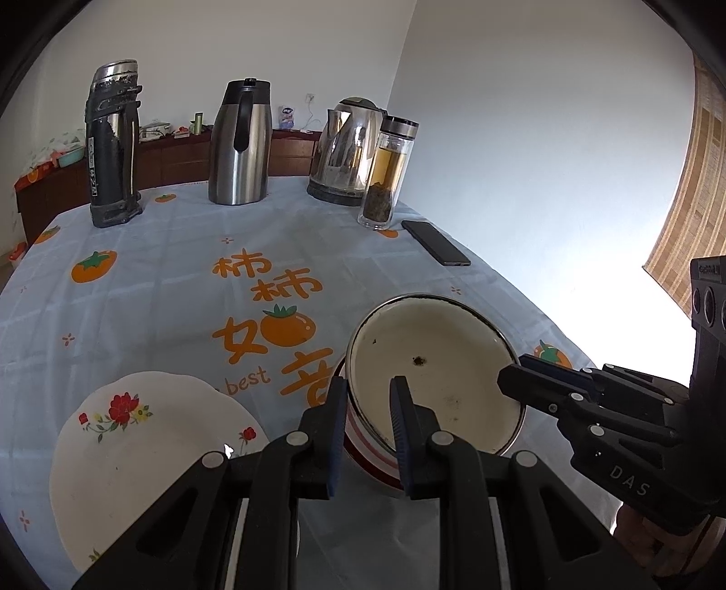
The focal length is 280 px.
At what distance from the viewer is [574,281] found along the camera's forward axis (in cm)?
117.0

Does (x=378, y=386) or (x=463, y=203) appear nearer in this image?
(x=378, y=386)

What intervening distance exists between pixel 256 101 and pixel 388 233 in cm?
36.2

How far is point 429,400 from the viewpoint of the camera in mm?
165

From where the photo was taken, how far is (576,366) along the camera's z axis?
33.9cm

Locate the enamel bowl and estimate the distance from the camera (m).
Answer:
(431,363), 0.178 m

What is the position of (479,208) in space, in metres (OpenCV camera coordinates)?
(0.747, -0.690, 1.649)

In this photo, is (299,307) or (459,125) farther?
(459,125)

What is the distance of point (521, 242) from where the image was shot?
1.430m

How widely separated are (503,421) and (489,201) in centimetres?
177.1

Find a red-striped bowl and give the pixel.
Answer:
(368, 454)

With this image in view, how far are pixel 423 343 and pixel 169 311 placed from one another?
0.261 m

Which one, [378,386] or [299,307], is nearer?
[378,386]

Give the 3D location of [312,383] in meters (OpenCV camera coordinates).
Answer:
(-0.046, 0.061, 0.233)

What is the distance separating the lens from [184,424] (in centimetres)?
15.1

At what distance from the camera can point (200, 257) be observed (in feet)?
1.084

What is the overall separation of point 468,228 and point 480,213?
0.499 ft

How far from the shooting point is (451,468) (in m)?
0.064

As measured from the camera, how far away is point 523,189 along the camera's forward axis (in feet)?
4.350
